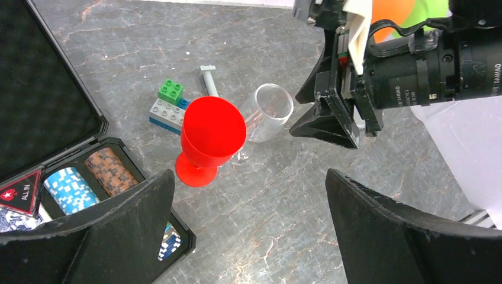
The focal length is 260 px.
Q1. Is a gripper opening of 5 in too small to fit around the red plastic goblet? Reply YES or NO.
A1. NO

Q2. To land on the red plastic goblet, should the grey bolt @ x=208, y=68 move up or down on screen?
A2. down

